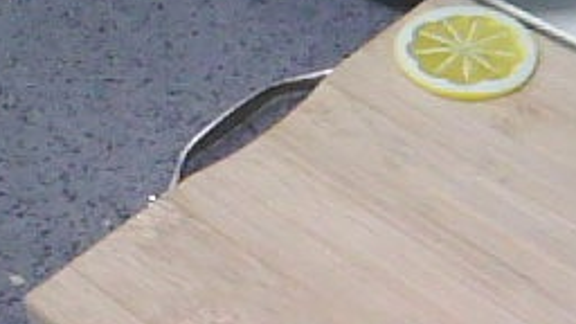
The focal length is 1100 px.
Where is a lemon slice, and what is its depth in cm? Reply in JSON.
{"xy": [464, 50], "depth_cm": 45.4}
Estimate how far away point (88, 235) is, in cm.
41.0
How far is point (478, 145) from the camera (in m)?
0.424
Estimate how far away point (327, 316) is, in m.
0.369
